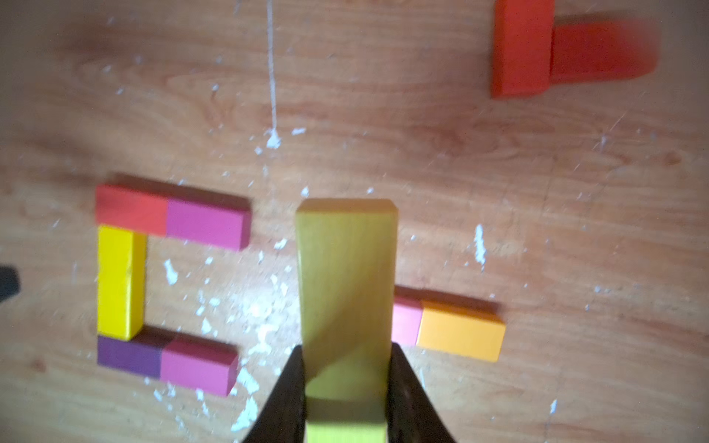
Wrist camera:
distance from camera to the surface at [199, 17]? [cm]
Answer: 18.8
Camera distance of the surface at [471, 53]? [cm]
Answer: 17.7
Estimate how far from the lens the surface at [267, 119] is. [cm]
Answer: 19.4
